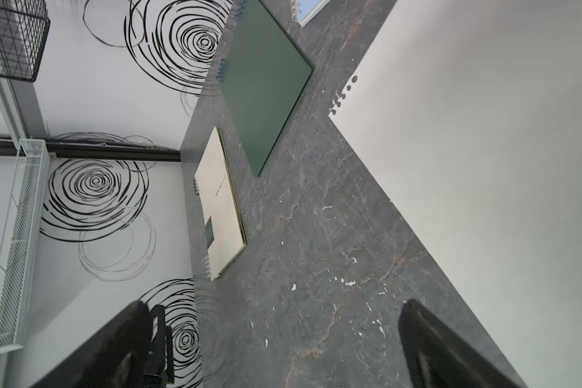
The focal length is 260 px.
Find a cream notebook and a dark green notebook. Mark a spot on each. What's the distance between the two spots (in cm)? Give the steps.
Cream notebook: at (225, 236), depth ≈ 51.6 cm
Dark green notebook: at (266, 70), depth ≈ 41.0 cm
Offset across the image ≈ 28.4 cm
Depth offset = 51.6 - 41.0 = 10.6 cm
Total distance = sqrt(offset across the image^2 + depth offset^2) = sqrt(28.4^2 + 10.6^2) = 30.3 cm
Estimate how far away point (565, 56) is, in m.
0.139
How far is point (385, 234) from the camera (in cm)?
22.5
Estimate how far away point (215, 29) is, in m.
0.620
